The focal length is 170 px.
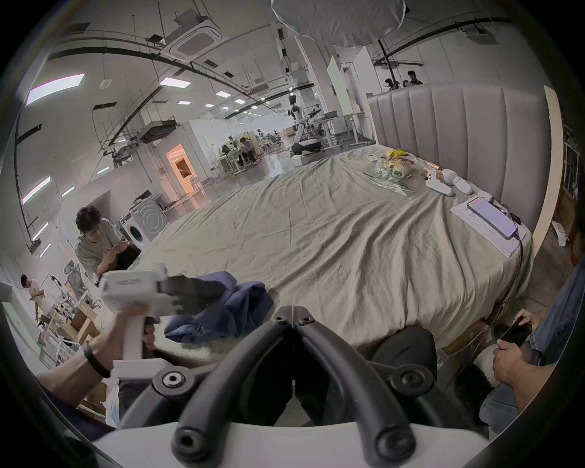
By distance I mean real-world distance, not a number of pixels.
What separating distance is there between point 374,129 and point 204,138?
7527mm

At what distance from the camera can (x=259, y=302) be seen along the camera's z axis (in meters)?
0.323

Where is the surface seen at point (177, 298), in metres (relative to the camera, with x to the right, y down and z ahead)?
(-0.192, 0.107, 0.234)

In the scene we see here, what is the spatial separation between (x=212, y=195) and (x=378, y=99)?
14.581 feet

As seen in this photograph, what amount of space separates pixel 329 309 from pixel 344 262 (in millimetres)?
112

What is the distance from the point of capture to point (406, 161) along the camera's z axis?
1.667ft

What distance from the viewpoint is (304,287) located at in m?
0.337

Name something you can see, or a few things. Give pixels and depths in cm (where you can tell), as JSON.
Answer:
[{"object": "person", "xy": [96, 236]}, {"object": "grey headboard", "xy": [459, 127]}, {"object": "blue shirt", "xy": [227, 308], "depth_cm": 28.0}, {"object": "phone", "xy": [492, 218]}]

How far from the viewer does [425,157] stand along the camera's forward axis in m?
0.582

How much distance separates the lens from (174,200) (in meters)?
6.577

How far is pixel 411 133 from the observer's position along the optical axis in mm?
602

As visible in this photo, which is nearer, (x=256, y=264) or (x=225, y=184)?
(x=256, y=264)

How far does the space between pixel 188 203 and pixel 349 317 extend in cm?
588.8

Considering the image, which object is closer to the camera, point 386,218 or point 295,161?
point 386,218

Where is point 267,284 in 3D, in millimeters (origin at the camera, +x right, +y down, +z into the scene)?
(-56, 113, 377)

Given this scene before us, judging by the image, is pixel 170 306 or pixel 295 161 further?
pixel 295 161

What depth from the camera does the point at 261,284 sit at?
33.8 cm

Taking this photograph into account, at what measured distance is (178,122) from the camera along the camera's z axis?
5.472m
